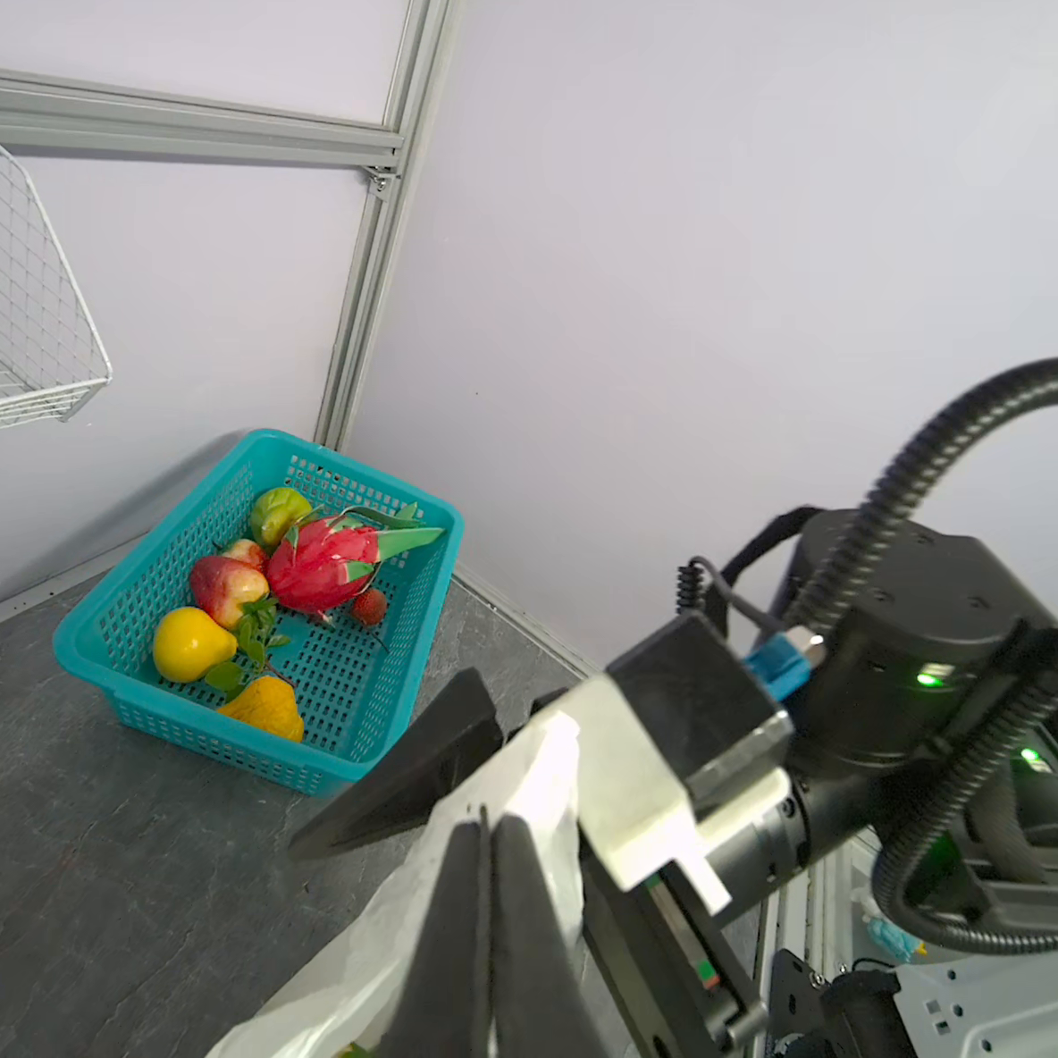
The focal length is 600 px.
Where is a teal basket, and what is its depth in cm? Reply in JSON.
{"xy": [92, 636], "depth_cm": 45.7}
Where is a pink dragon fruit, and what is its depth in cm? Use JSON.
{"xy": [324, 572], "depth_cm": 60.1}
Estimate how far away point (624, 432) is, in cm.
69.4
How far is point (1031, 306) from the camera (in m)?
0.496
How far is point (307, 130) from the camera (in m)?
0.546
